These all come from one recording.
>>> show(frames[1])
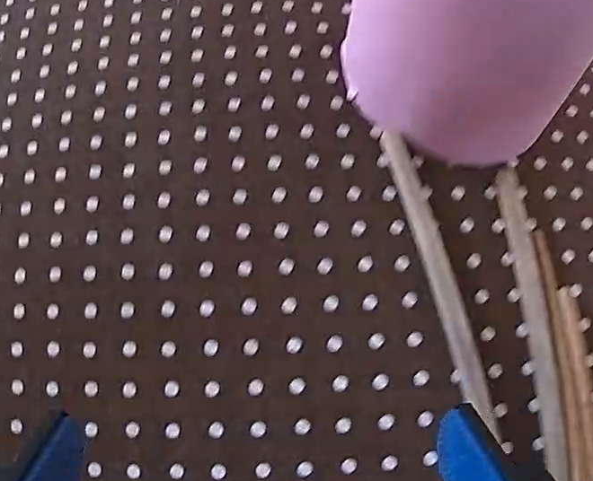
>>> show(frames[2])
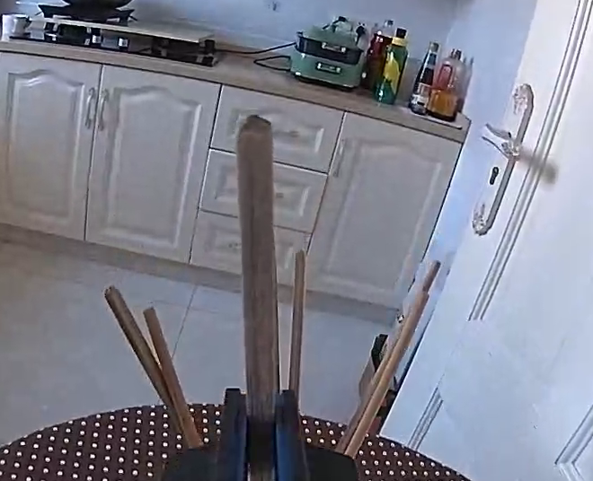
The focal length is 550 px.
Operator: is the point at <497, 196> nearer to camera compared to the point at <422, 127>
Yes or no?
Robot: Yes.
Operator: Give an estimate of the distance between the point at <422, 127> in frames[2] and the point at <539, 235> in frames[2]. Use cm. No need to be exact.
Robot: 103 cm.
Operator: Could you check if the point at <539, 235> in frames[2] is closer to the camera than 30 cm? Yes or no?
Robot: No.
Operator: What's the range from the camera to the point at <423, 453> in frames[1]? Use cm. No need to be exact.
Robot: 14 cm.
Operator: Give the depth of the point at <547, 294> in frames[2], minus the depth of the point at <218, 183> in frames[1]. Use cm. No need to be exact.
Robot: 47 cm.
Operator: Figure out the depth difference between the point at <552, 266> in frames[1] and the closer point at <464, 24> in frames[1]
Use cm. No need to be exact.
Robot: 3 cm.
